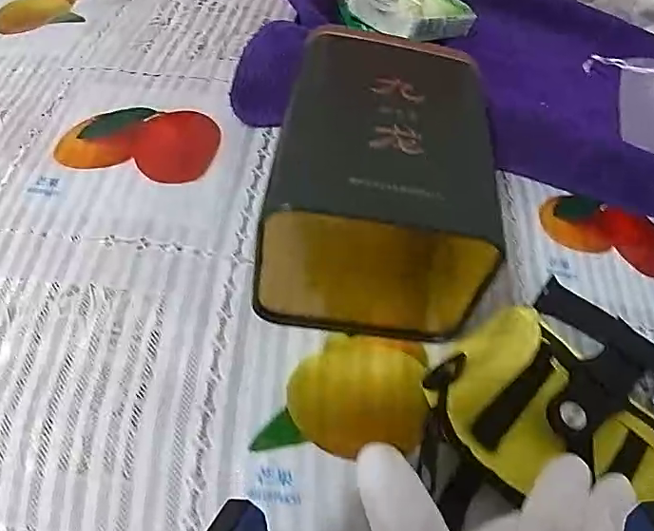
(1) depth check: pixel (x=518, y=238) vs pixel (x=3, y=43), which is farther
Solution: Pixel (x=3, y=43)
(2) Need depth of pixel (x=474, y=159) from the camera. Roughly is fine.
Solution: 200 mm
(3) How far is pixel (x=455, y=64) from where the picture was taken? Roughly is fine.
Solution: 242 mm
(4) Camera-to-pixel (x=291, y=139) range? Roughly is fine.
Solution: 195 mm
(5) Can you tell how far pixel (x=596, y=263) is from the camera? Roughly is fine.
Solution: 271 mm
